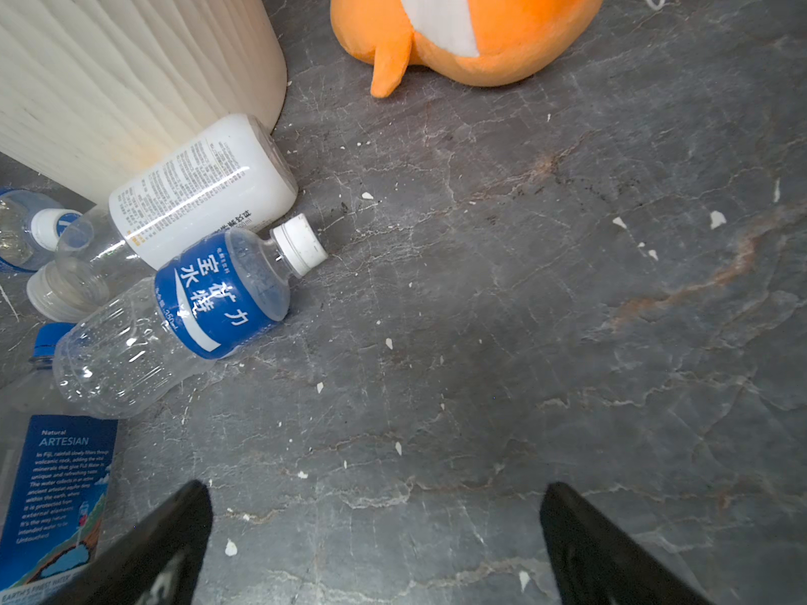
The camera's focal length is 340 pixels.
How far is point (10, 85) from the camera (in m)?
0.174
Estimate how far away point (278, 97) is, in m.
0.289
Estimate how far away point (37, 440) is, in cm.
18.2
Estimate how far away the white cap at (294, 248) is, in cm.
19.3
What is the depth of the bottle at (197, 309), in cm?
18.3
